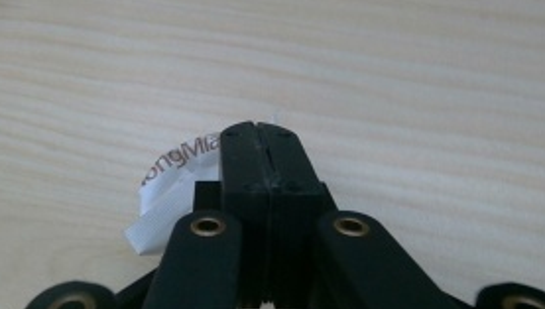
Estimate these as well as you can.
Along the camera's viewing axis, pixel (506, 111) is 18 cm out.
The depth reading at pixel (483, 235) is 16 cm.
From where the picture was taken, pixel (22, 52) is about 20 cm away.
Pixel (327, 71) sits 19 cm from the camera.
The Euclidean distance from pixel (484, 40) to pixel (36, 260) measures 21 cm.
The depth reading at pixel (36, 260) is 15 cm.
